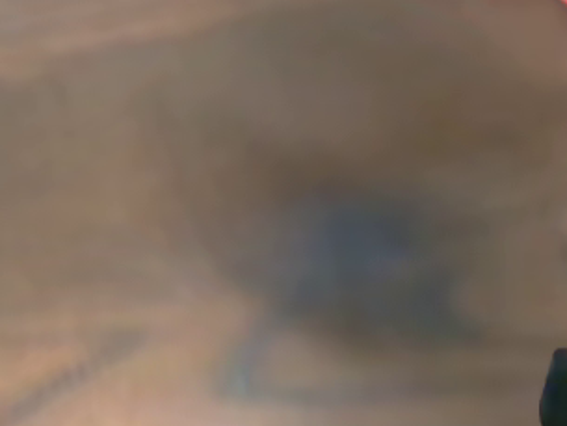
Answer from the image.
* **the spot at pixel (450, 129) distance to camera:** 0.32 m
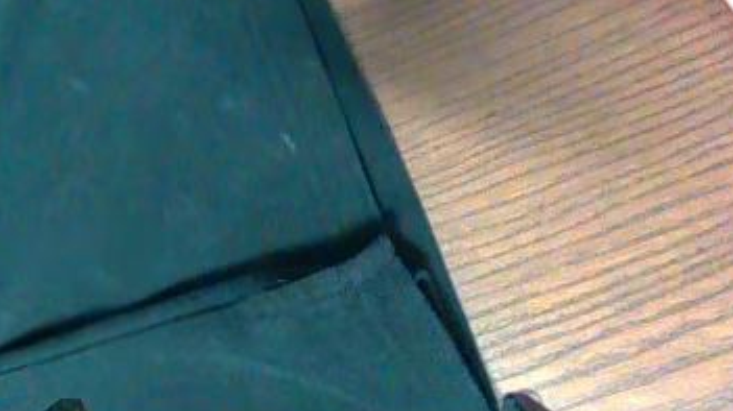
* **the spot at pixel (274, 71) distance to camera:** 0.23 m
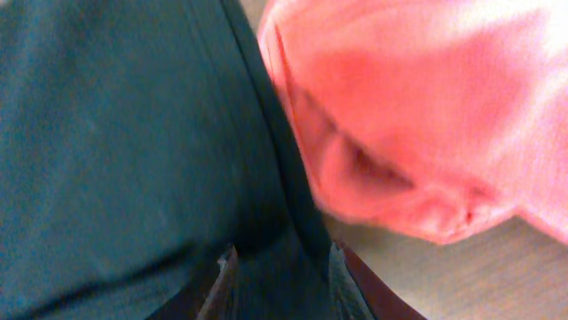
* **the red garment at (417, 116) distance to camera:** 0.10 m
